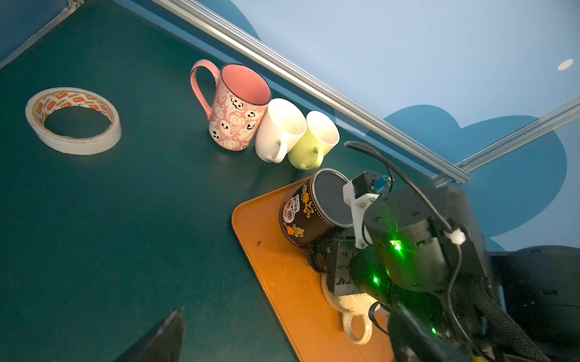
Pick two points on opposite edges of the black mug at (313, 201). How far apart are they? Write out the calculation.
Physical span: about 8.2 cm
Edges: (304, 182), (328, 231)
Apparent span = sqrt((328 - 304)^2 + (231 - 182)^2) = 55 px
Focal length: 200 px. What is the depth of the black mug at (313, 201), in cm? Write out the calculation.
Distance from the camera = focal length * physical span / apparent span = 200 * 8.2 / 55 = 29.8 cm
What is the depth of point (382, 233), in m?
0.156
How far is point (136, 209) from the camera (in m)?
0.286
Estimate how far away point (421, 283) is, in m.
0.147
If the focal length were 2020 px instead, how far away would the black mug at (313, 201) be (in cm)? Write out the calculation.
Distance from the camera = focal length * physical span / apparent span = 2020 * 8.2 / 55 = 301.2 cm
